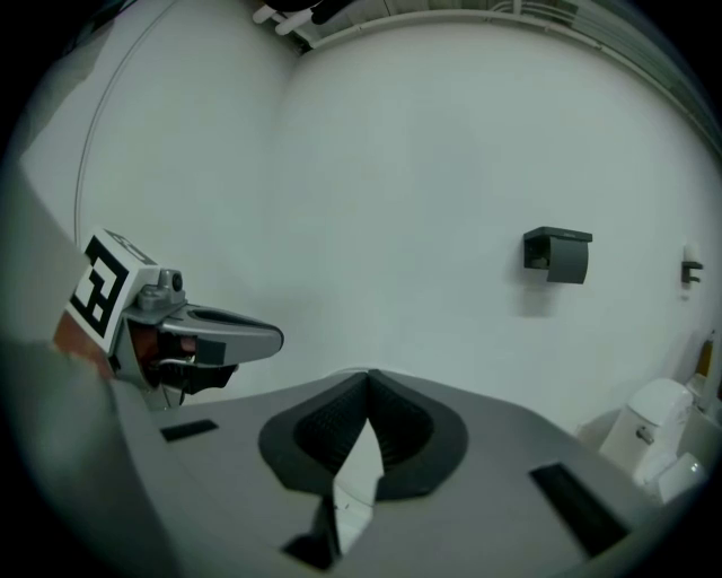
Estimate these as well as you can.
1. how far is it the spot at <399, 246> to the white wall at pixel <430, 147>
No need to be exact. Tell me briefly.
About 343 millimetres.
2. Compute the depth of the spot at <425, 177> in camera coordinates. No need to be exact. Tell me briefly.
452 millimetres or so.
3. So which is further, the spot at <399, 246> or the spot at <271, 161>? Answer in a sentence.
The spot at <271, 161> is more distant.
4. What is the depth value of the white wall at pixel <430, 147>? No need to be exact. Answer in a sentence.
I'd say 433 millimetres.
